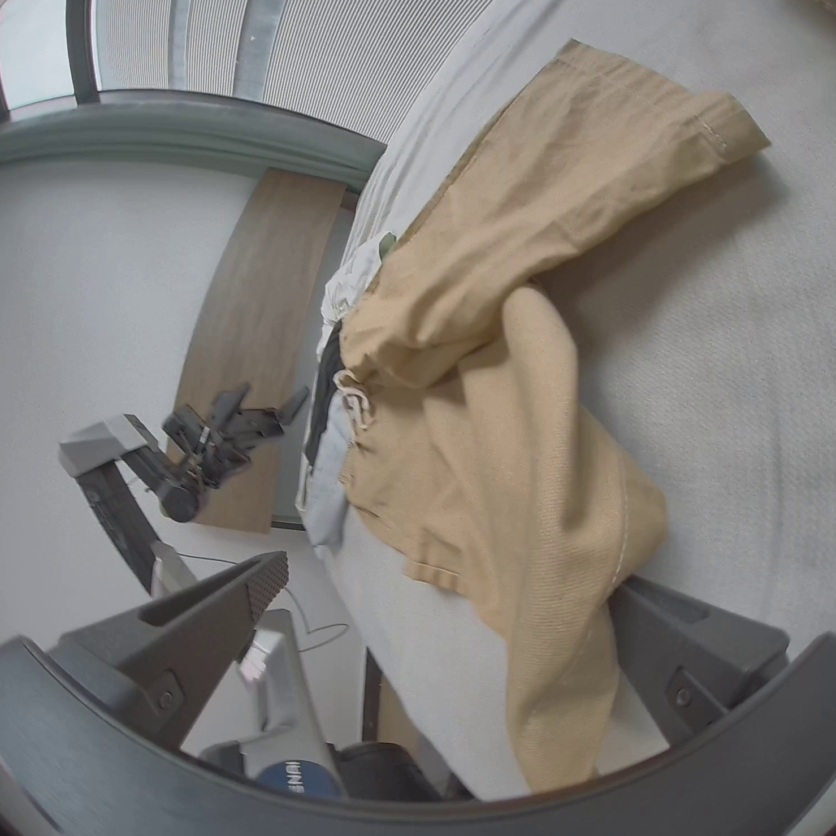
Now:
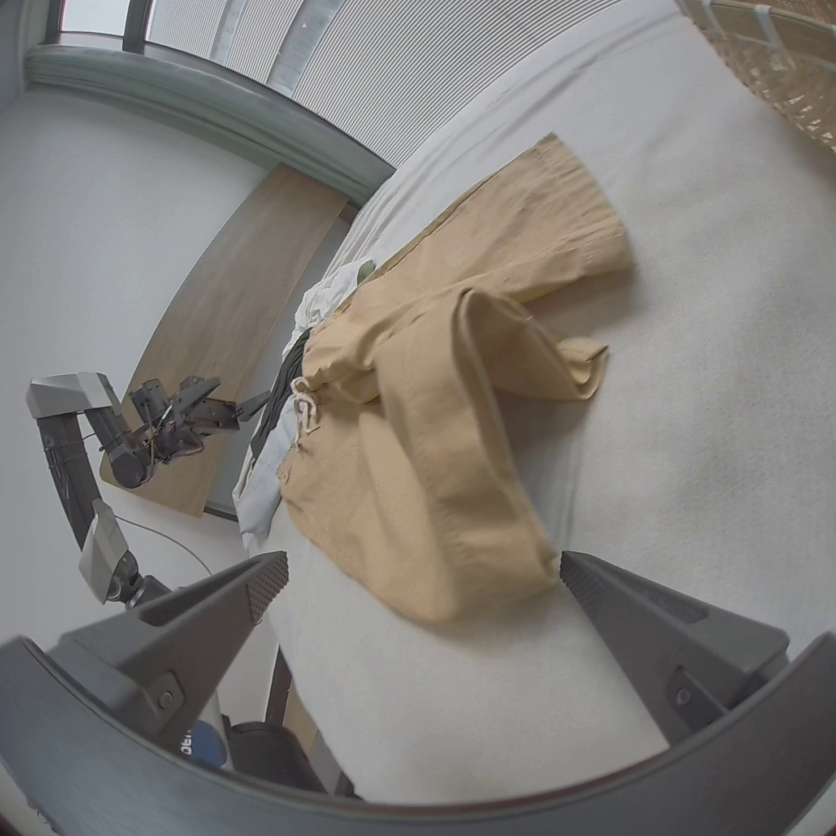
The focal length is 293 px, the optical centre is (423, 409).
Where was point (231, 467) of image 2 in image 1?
[289, 477]
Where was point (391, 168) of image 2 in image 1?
[383, 144]
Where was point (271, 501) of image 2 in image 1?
[338, 509]
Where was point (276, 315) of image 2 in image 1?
[302, 317]
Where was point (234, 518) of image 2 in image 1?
[303, 529]
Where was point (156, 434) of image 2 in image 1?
[200, 461]
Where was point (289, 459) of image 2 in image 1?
[349, 461]
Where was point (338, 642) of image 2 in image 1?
[451, 663]
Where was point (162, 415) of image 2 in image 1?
[200, 438]
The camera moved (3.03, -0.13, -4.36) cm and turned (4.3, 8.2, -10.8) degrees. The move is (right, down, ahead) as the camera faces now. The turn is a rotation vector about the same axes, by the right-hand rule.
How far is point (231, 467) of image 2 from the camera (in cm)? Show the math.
Match in image 1: (289, 477)
Lens distortion: too large to triangulate
Depth by eye ≈ 91.4 cm
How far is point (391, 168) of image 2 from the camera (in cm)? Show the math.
Match in image 1: (383, 144)
Lens distortion: too large to triangulate
Depth by eye ≈ 106.3 cm
